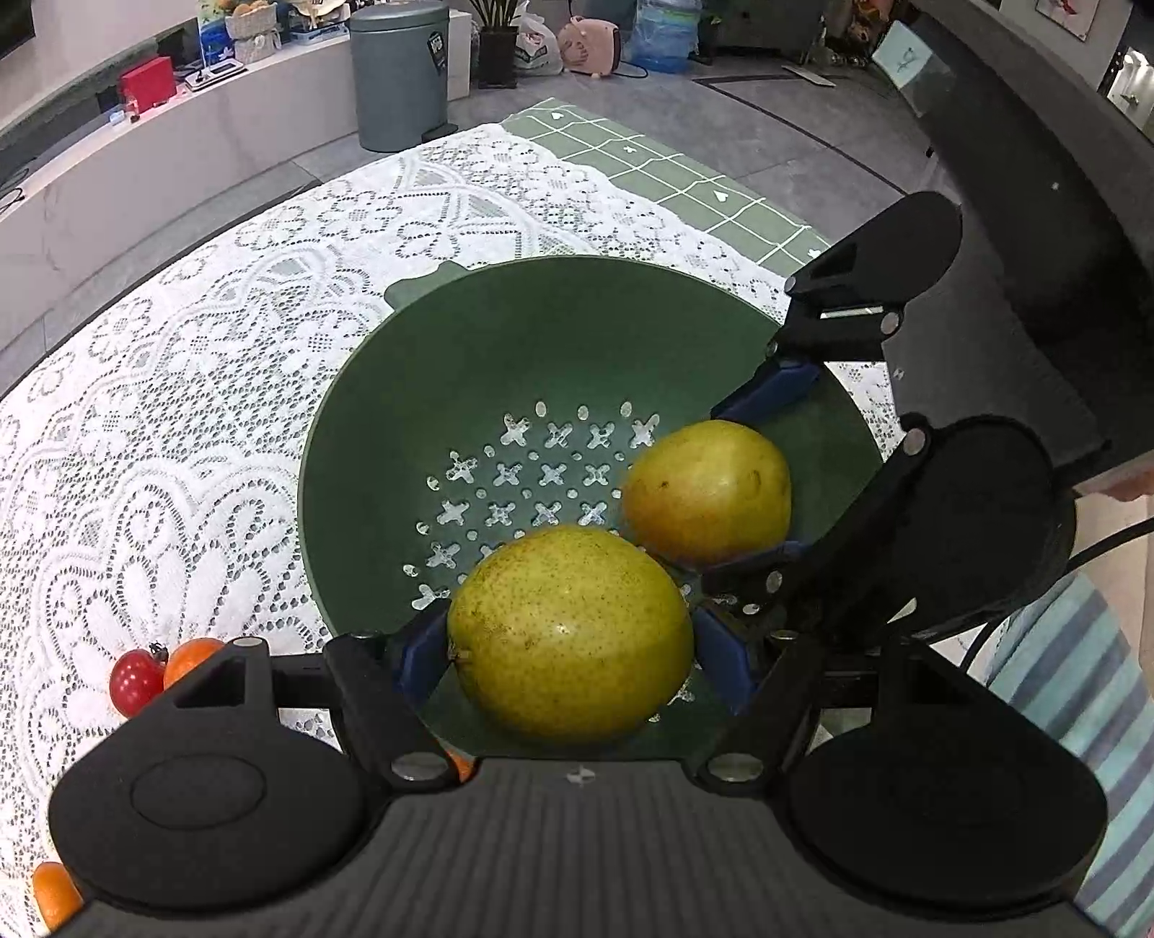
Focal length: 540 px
**Quick check: width of the orange-red blush?**
6.6 centimeters

**the depth at the grey bin?**
95.8 centimeters

**Can you tell me whether the dark green colander or the large yellow-green speckled pear is closer to the camera?**
the large yellow-green speckled pear

